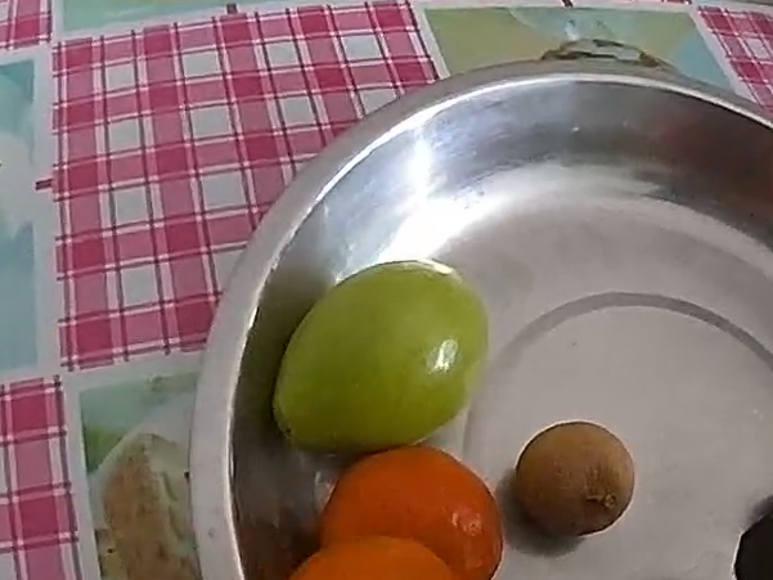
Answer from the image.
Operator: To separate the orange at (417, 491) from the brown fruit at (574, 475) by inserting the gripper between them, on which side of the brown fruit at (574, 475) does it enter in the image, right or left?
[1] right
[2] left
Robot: [2]
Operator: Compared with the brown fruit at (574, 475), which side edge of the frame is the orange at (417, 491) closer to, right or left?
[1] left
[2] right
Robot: [1]
